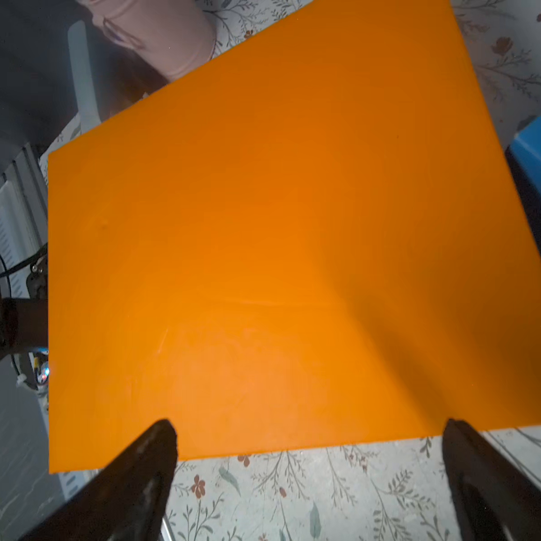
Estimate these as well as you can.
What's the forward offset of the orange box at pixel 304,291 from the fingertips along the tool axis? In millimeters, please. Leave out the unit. 88
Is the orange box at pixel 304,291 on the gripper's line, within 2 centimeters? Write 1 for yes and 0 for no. 1
